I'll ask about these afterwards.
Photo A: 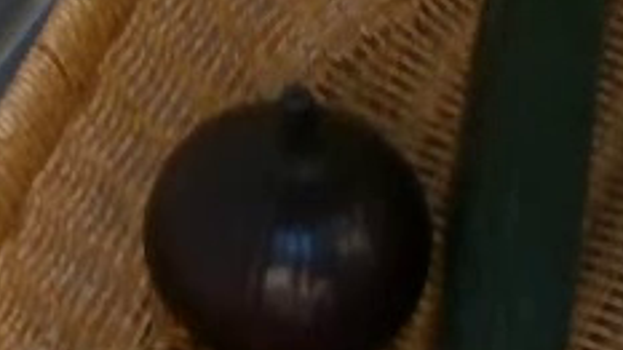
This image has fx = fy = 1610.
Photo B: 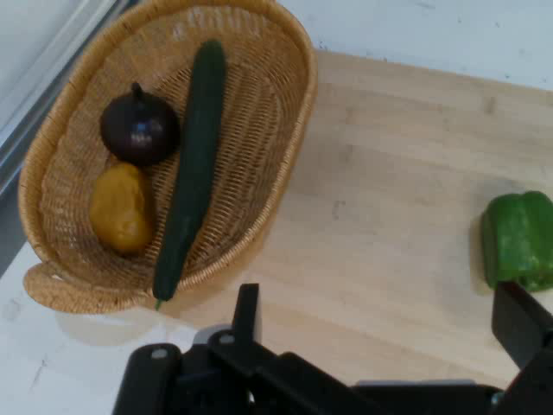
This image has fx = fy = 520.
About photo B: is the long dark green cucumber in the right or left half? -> Left.
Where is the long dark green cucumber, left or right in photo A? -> Right.
